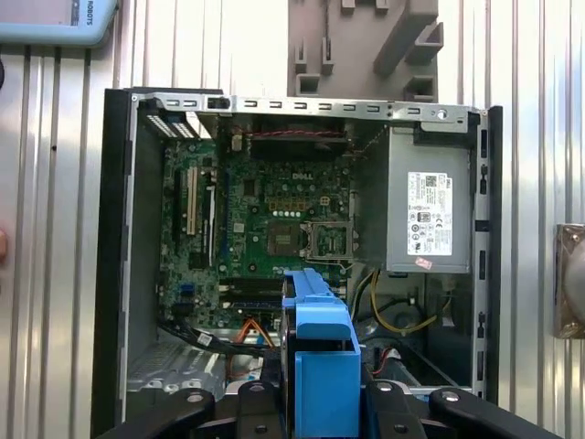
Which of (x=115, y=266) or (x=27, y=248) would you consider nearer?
(x=115, y=266)

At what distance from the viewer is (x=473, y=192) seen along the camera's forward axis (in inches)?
13.18

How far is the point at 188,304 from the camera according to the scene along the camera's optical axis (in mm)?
456

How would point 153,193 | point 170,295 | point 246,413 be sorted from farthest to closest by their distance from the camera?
point 170,295, point 153,193, point 246,413

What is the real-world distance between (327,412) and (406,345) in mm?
396

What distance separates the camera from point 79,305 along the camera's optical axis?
0.48 meters

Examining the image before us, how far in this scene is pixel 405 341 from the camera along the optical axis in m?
0.47

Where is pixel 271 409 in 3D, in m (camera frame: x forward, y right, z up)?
(0.101, -0.005, -0.051)

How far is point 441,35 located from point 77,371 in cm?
65.1

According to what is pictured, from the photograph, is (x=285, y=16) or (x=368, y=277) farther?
(x=285, y=16)

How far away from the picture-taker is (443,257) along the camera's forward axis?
33.8 cm

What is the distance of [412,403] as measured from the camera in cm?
11.5

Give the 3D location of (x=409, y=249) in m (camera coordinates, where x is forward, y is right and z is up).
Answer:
(0.337, 0.110, -0.023)

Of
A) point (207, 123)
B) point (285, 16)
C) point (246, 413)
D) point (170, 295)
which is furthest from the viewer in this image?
point (285, 16)

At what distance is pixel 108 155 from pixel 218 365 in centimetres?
24.1

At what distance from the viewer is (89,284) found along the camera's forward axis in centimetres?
48.0

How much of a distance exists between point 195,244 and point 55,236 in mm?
192

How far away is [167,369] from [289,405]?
291 millimetres

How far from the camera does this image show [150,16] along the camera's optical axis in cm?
49.7

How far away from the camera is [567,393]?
50.4 cm

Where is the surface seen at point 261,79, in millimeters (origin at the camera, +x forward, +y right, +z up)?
(498, -40, 201)

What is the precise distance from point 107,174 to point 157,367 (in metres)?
0.20

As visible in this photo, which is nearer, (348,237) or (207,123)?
(207,123)
